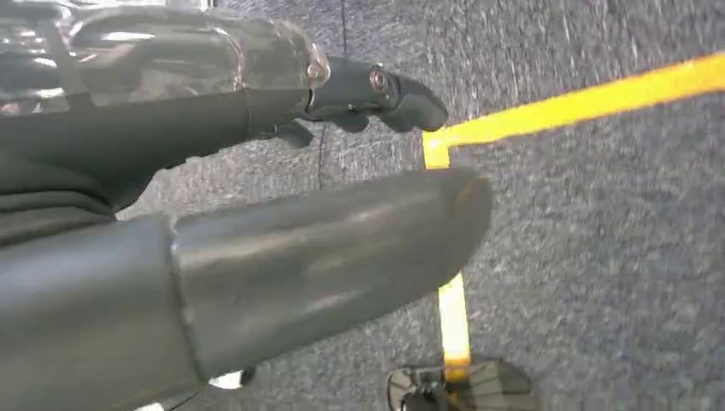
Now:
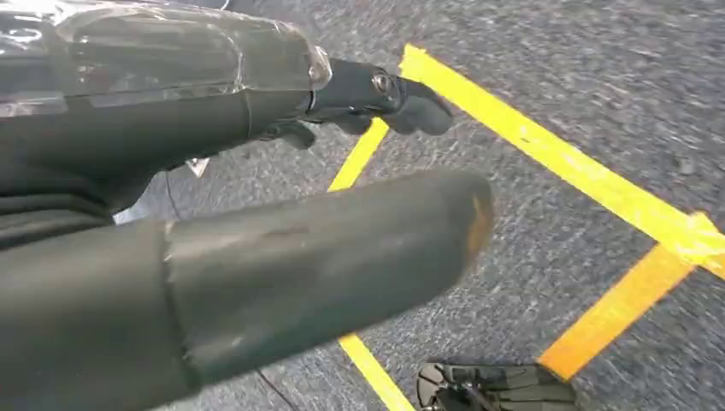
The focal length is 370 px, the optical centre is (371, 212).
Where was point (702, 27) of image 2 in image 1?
[644, 47]
